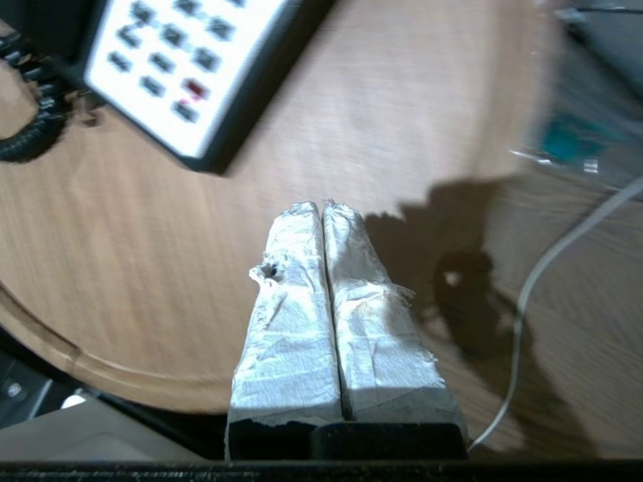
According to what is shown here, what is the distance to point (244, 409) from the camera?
0.072 metres

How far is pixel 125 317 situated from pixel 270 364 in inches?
8.62

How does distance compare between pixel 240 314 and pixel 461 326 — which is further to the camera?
pixel 461 326

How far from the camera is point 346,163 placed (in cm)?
22.5

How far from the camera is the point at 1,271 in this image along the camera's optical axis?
10.96 inches

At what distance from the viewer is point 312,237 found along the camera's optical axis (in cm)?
10.3

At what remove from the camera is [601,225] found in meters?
0.777

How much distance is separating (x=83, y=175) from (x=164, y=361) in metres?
0.127

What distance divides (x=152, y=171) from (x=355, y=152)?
119 millimetres

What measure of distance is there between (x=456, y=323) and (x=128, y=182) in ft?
2.308

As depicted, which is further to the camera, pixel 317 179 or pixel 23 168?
pixel 23 168

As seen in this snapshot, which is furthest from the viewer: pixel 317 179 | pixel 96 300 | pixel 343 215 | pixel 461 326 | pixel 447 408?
pixel 461 326

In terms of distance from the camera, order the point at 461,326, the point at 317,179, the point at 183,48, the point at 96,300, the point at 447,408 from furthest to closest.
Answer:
the point at 461,326
the point at 96,300
the point at 317,179
the point at 183,48
the point at 447,408

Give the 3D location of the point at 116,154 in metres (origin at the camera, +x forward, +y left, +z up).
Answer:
(0.251, 0.124, 0.052)

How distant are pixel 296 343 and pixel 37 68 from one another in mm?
226

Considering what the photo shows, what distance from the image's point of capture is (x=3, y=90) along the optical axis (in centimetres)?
26.2

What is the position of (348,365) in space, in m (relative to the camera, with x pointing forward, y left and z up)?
(0.081, -0.005, -0.023)

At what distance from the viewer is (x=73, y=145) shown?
0.841 ft

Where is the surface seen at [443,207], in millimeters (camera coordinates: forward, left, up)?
(217, -59, 16)

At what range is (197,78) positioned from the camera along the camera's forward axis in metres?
0.195

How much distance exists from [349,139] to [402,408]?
0.554 ft

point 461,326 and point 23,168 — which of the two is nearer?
point 23,168

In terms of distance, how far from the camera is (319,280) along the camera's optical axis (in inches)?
3.74
